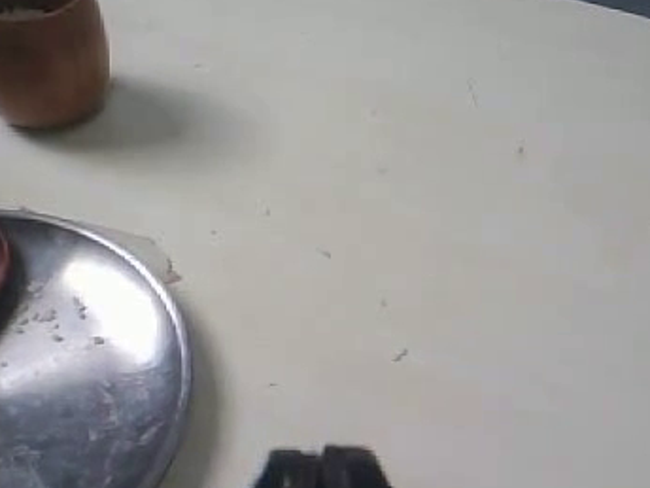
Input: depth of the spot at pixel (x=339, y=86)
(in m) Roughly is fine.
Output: 0.57
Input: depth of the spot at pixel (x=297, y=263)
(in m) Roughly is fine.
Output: 0.46
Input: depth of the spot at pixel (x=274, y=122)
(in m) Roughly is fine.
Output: 0.54
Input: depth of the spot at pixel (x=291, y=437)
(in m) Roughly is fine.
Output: 0.39
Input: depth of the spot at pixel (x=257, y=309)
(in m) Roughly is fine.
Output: 0.44
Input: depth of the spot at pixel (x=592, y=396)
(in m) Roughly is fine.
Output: 0.42
